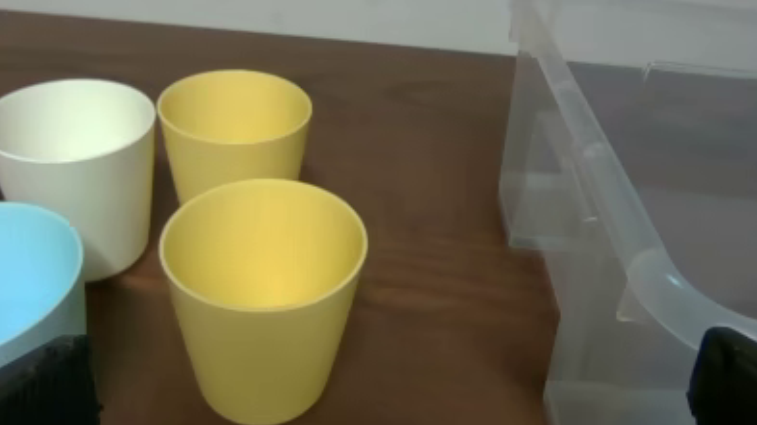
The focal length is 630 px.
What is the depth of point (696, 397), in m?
0.095
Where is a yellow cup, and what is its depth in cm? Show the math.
Location: (264, 241)
Endpoints: (244, 182), (309, 407)
Apparent size = √((309 - 244)² + (407 - 182)²) = 234 px
Real size ≈ 9.9 cm
Distance = focal length × real size / apparent size = 630 × 9.9 / 234 = 26.7 cm
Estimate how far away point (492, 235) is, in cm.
38.4
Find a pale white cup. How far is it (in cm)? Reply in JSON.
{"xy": [66, 129], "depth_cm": 32.5}
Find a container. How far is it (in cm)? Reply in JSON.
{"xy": [748, 191], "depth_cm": 43.5}
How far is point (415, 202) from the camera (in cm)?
40.5
